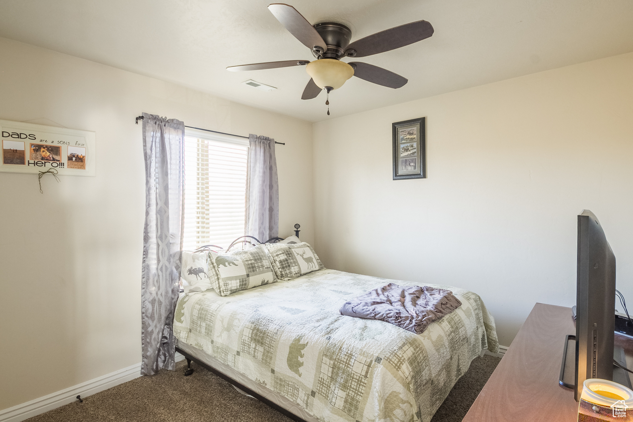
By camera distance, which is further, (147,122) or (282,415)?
(147,122)

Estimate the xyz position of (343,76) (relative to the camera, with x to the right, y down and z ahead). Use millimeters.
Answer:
(167, -823, 1970)

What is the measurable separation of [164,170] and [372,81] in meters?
1.94

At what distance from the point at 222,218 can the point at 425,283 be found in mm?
2197

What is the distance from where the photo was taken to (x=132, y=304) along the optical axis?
2.83 m

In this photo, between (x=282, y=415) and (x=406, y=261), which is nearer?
(x=282, y=415)

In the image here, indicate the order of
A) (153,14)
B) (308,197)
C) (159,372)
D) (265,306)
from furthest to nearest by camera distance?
(308,197) → (159,372) → (265,306) → (153,14)

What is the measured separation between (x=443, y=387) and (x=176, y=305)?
2.27 meters

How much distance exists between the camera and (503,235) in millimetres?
3061

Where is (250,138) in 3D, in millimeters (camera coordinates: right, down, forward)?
(-759, -832, 3709)

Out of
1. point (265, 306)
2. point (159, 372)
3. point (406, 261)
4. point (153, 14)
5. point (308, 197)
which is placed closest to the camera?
point (153, 14)

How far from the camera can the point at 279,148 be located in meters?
4.12

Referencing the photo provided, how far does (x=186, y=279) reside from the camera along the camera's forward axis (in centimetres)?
296

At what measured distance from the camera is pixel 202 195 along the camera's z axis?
3.35 m

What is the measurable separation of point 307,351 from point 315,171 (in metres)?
3.03

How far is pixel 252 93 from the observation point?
10.9ft

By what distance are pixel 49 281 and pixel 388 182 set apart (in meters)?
3.30

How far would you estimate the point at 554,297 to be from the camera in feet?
9.22

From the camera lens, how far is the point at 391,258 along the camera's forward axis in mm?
3832

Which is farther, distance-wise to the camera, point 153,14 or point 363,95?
point 363,95

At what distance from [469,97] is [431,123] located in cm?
43

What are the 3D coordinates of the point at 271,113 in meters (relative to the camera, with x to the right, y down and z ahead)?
(-0.56, -1.22, 4.03)

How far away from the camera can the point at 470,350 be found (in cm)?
229
